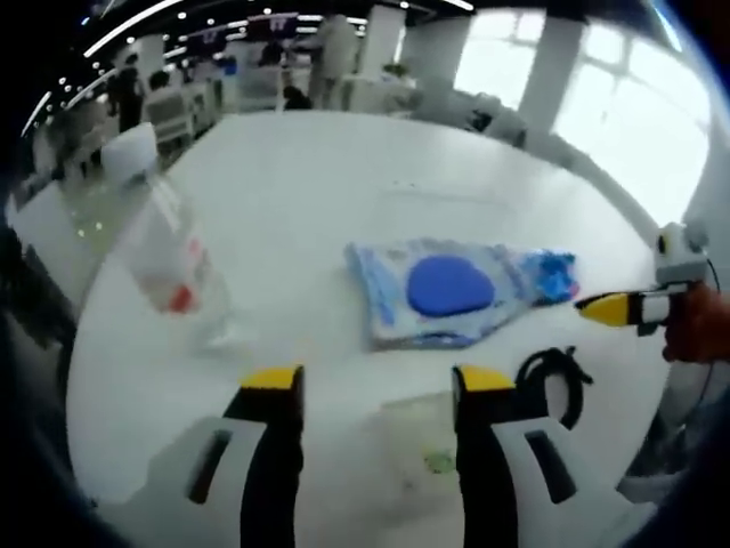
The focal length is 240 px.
How much farther than the spot at x=358, y=377 is the spot at x=240, y=138 from the camera in millimetres? Reply in plain English. Answer: The spot at x=240, y=138 is farther from the camera than the spot at x=358, y=377 by 292 millimeters.
what is distance between the spot at x=348, y=404 and the spot at x=358, y=377
In millimetres, please. Reply in plain English. Answer: The Euclidean distance from the spot at x=348, y=404 to the spot at x=358, y=377 measures 25 millimeters.
Given the spot at x=361, y=434 and the spot at x=465, y=270, return the one farther from the camera. Reply in plain English. Answer: Between the spot at x=361, y=434 and the spot at x=465, y=270, the one lying at greater depth is the spot at x=465, y=270.
Taking the spot at x=348, y=404 as the reference, how far behind it is the spot at x=314, y=80 in depth in millimetres? Reply in plain English. Answer: Relative to the spot at x=348, y=404, the spot at x=314, y=80 is further back by 1655 millimeters.
Compute the depth of the spot at x=225, y=248 in camera coordinates. In millimetres, please. Reply in plain English. Answer: The image puts the spot at x=225, y=248 at a depth of 243 millimeters.
How much is the distance from the spot at x=361, y=434 to the spot at x=314, y=80 in millimetres? Reply in plain English. Answer: Straight-line distance, the spot at x=361, y=434 to the spot at x=314, y=80: 2663 millimeters.
